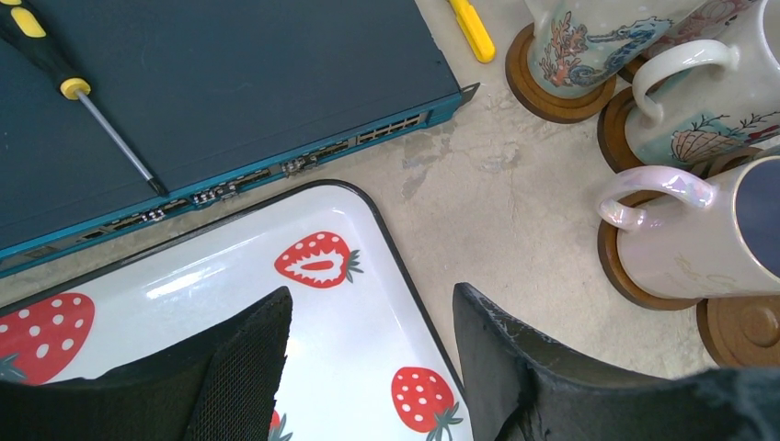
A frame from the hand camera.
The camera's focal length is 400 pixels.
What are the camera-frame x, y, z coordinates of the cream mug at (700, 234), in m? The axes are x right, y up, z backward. (0.196, -0.007, -0.252)
